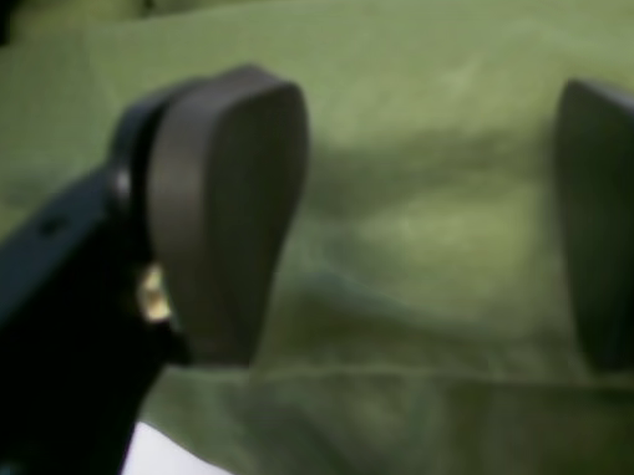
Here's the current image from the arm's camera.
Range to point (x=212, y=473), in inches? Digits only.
8.4
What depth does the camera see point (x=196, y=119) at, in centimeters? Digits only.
8.4
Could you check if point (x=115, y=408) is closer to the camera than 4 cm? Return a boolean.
False
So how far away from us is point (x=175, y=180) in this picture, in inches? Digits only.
3.2
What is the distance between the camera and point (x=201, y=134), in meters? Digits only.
0.082
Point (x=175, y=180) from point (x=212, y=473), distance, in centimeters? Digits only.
15.2
